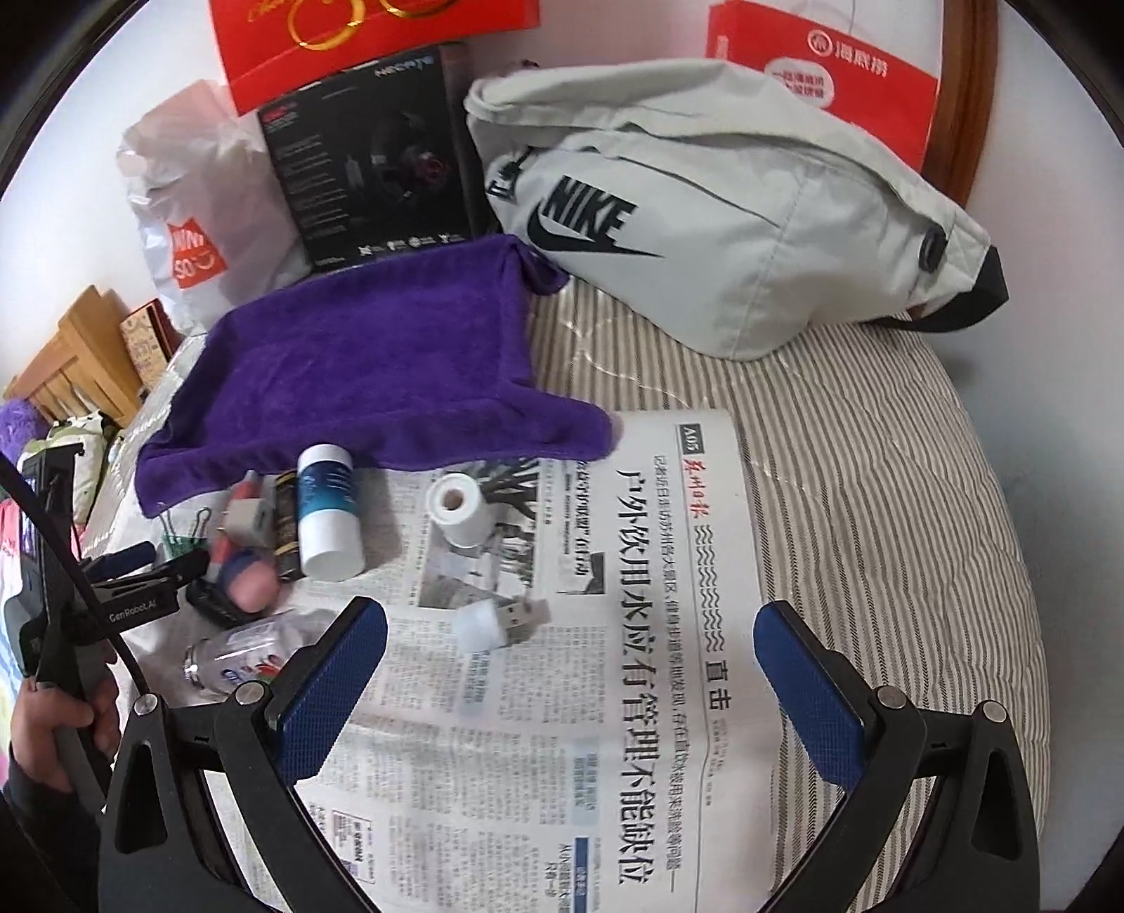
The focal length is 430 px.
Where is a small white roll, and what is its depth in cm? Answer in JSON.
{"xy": [461, 510], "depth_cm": 20.4}
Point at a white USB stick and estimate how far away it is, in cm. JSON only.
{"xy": [499, 622], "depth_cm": 18.5}
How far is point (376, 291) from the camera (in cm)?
34.9
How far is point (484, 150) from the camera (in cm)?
31.8
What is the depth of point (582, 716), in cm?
17.1
